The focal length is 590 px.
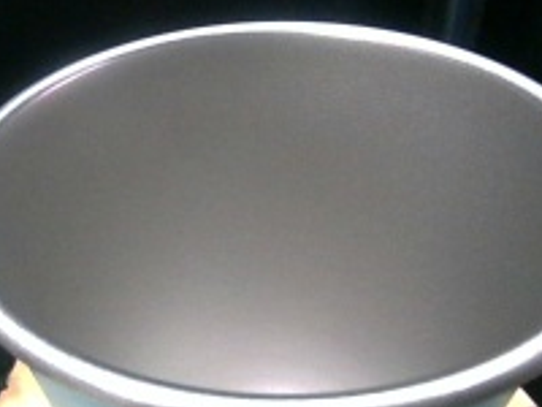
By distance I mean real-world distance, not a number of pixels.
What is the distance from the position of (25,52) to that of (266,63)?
1010mm

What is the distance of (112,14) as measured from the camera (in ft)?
3.458

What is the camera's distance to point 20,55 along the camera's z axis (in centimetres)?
98.7

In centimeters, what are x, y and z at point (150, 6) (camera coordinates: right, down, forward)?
(-22.8, -36.9, 109.0)

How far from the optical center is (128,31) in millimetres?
1088

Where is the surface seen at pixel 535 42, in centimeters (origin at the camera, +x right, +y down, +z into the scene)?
(56.9, -35.2, 137.1)

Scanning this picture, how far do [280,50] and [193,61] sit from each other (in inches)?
0.63

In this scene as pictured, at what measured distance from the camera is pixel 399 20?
1.474 meters

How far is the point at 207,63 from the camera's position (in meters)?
0.108

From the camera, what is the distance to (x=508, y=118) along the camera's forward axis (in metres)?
0.092

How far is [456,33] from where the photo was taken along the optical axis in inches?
55.76

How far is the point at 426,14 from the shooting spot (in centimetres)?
144.6
